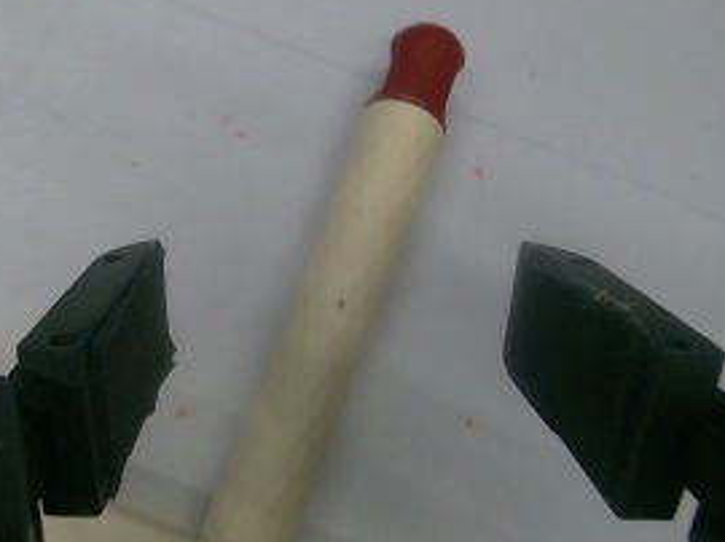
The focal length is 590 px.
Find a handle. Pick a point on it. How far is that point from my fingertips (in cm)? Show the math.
Where the fingertips would meet: at (337, 299), depth: about 11.2 cm
Handle: at (261, 497), depth: about 13.9 cm
Ahead = object depth - fingertip depth = 13.9 - 11.2 = 2.7 cm
Right of the fingertips: about -1.6 cm
Down from the fingertips: about 4.9 cm
Straight-line distance = sqrt(ahead^2 + right^2 + down^2) = sqrt(2.7^2 + (-1.6)^2 + 4.9^2) = 5.8 cm
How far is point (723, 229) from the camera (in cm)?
18.0
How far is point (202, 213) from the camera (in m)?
0.165
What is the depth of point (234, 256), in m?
0.163
